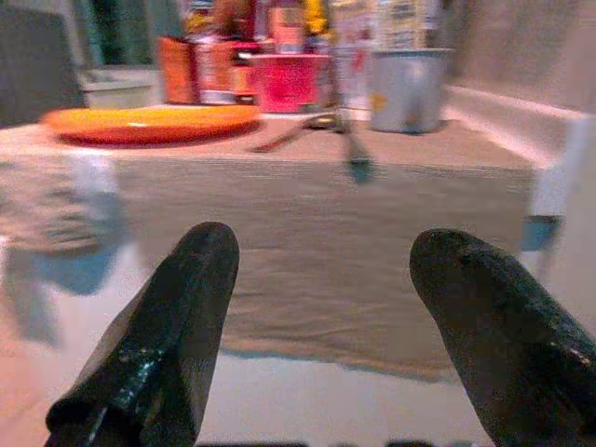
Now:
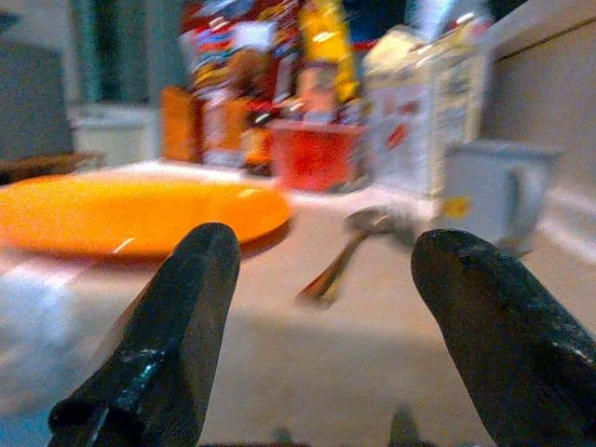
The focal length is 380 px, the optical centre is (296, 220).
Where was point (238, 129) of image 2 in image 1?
[225, 69]
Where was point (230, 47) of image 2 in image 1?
out of view
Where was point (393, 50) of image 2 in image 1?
out of view
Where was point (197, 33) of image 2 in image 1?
out of view
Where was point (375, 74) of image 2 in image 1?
[337, 6]
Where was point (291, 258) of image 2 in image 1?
[252, 139]
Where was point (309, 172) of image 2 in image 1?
[284, 97]
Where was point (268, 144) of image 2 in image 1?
[250, 79]
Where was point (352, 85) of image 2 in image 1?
[320, 21]
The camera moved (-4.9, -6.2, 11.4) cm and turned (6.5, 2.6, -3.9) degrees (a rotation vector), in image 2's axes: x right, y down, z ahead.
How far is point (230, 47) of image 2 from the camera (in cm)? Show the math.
In image 1: out of view, so can't triangulate
Depth by eye: about 56.4 cm
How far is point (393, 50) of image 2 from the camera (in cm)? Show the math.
In image 1: out of view, so can't triangulate
Depth by eye: about 52.9 cm
